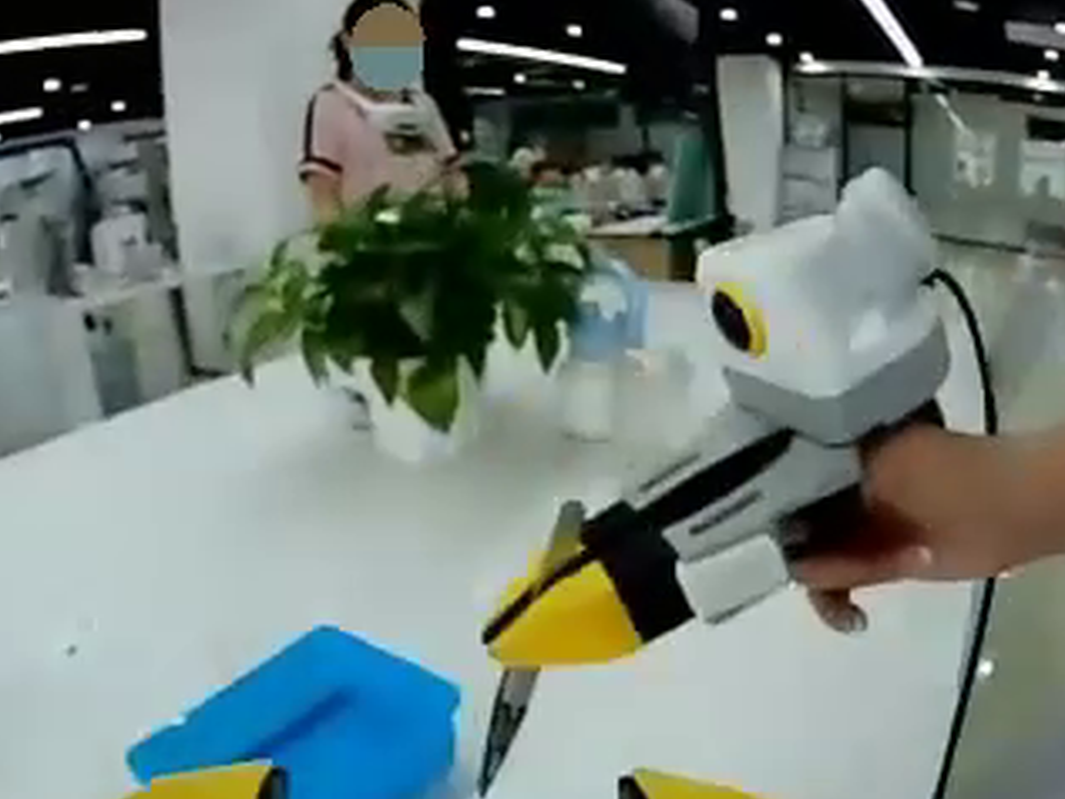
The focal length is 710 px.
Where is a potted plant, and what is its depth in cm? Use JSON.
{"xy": [401, 293], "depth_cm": 66.5}
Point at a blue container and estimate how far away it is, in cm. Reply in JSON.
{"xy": [357, 723], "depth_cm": 43.2}
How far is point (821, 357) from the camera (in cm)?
18.8
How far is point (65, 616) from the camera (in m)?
0.551
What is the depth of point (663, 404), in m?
0.671
